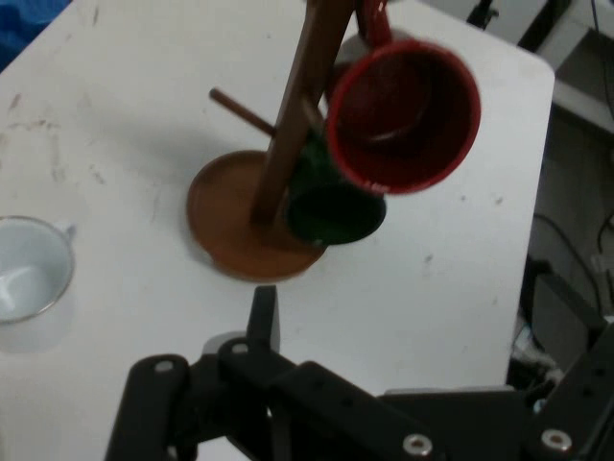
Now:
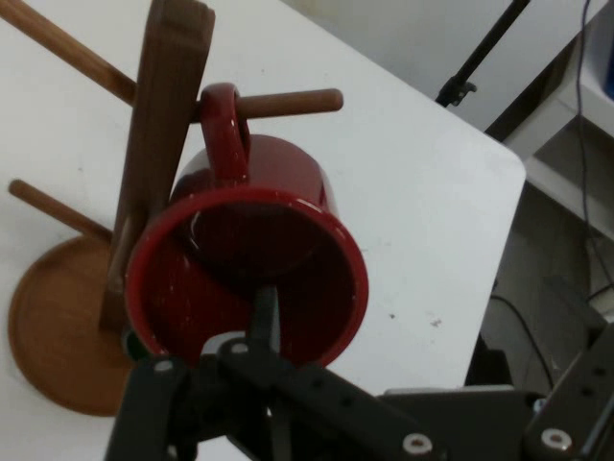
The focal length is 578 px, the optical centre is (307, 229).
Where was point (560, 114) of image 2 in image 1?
[574, 32]
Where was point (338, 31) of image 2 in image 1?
out of view
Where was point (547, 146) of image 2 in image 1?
[566, 65]
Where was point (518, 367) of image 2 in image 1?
[563, 273]
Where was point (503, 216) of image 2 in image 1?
[542, 114]
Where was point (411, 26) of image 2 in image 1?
out of view
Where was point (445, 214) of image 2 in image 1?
[493, 116]
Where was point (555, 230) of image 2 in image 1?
[582, 148]
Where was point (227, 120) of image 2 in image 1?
[378, 3]
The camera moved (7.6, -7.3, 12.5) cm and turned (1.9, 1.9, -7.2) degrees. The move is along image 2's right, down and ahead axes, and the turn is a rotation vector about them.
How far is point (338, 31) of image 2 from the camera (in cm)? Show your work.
Same point in image 1: out of view, so can't triangulate
Depth by eye ≈ 112.2 cm
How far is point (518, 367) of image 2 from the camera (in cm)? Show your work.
Same point in image 1: (563, 273)
Lens distortion: small
Without the rotation = (563, 273) rotated by (-1.9, -1.9, 7.2) degrees = (533, 322)
Shift in y = 322 - 367 = -45 px
Pixels from centre = 322 - 229 = 93 px
Depth = (focal length * move down - pixels from centre * move ahead) / shift = (578 * (-7.3) - 93 * 12.5) / (-45) = (-4219.4 - 1162.5) / (-45) = -5381.9 / (-45) = 119.6 cm
